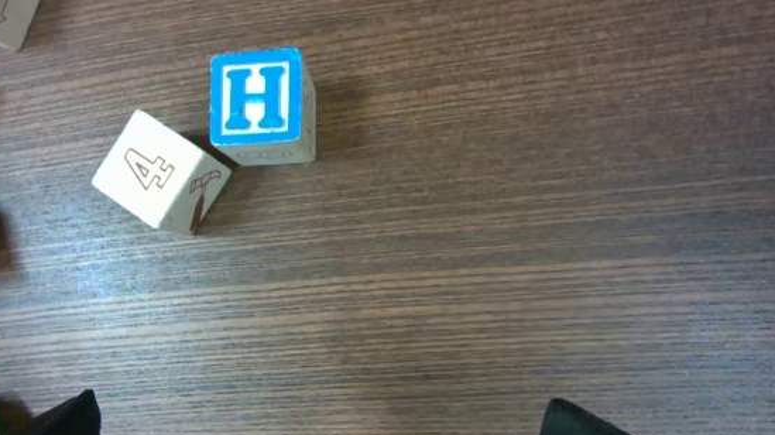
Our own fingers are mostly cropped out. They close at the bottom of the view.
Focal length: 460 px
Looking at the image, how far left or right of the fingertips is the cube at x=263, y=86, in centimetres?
Left 1.9 cm.
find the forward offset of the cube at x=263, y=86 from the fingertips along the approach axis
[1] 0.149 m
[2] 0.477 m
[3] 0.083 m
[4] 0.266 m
[3] 0.083 m
